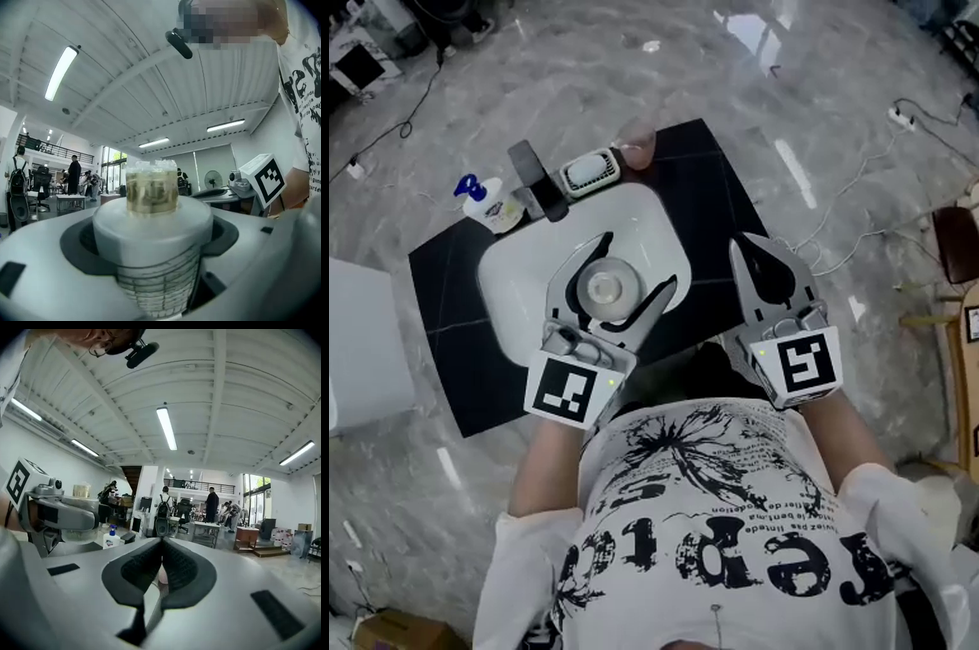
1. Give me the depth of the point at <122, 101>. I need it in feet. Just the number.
6.3
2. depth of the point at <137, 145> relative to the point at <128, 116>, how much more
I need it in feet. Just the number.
6.1
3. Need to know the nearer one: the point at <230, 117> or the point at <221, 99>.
point at <221, 99>
